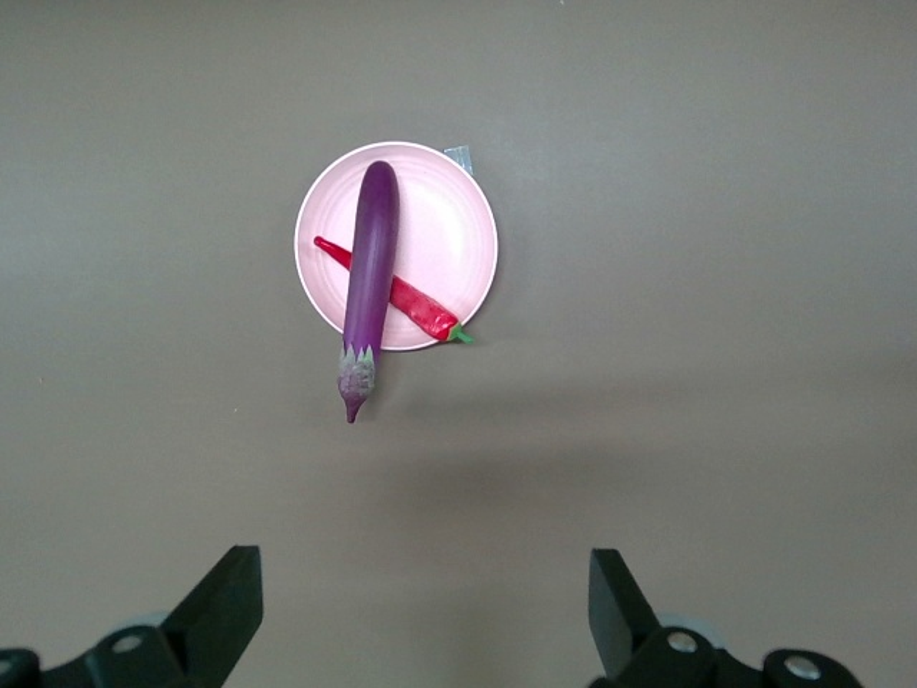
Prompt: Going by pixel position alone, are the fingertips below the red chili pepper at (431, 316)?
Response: yes

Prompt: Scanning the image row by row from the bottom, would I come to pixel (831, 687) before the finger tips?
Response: yes

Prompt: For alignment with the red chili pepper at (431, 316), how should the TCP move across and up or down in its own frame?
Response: left: 20 mm, up: 62 mm

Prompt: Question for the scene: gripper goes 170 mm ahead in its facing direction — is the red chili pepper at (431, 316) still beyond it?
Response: yes

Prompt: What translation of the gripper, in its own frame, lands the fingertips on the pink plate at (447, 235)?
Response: left: 5 mm, up: 141 mm, forward: 396 mm

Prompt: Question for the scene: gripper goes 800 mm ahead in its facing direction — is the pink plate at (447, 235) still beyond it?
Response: no

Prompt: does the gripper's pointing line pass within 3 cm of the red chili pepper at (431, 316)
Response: no

